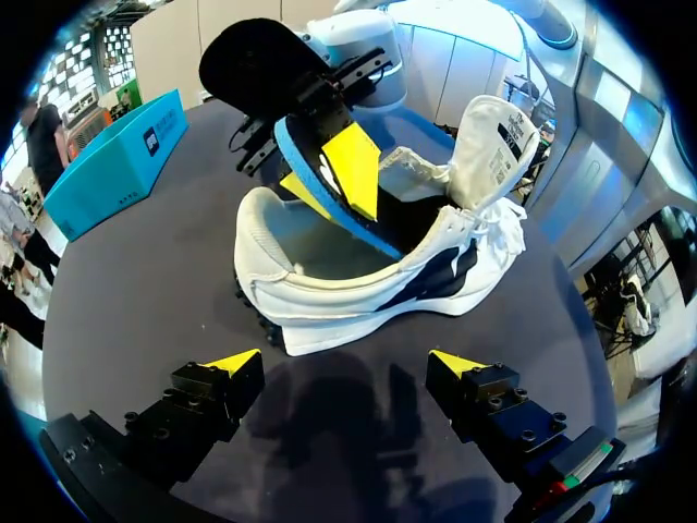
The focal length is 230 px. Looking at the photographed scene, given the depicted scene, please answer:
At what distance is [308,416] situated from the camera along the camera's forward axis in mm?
149

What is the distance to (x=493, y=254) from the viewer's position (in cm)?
17.5

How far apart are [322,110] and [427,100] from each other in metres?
2.550

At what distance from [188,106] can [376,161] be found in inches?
99.47

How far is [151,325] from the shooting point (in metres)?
0.173

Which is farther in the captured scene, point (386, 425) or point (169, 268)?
point (169, 268)

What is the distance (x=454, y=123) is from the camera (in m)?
2.118

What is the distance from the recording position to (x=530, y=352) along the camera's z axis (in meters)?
0.178

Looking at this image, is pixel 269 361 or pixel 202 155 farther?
pixel 202 155

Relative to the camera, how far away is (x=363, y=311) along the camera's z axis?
0.139 m

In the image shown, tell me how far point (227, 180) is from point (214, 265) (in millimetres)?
161

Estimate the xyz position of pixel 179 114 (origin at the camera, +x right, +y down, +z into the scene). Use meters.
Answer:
(-0.453, -0.411, 0.393)

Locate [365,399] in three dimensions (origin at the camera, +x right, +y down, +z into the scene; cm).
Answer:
(1.5, 10.4, 15.9)

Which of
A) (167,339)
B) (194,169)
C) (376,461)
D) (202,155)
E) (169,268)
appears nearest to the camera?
(376,461)

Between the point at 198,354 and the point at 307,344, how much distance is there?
0.106m

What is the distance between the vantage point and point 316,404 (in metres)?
0.155

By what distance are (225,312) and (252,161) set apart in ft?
0.443

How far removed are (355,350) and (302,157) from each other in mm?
153

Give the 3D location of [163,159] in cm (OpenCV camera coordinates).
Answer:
(-39.6, -23.3, 34.0)

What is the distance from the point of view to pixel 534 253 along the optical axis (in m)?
0.256

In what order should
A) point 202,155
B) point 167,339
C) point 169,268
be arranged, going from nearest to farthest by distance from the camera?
point 167,339 < point 169,268 < point 202,155

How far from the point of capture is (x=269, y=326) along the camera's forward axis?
7.36 inches
